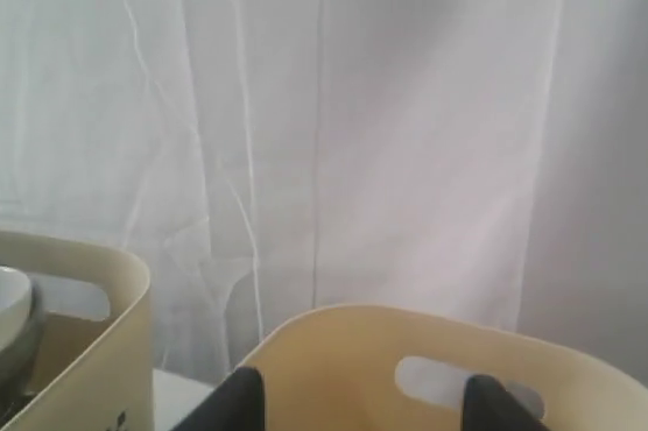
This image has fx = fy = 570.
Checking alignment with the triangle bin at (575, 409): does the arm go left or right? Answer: From what I can see, right.
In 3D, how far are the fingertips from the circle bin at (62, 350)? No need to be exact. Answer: Looks like 28 cm.
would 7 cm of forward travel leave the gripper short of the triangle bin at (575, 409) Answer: Yes.
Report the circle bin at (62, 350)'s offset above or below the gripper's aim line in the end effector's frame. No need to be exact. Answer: Shift 10 cm down.
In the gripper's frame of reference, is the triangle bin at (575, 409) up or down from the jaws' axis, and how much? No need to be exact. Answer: It's 9 cm down.
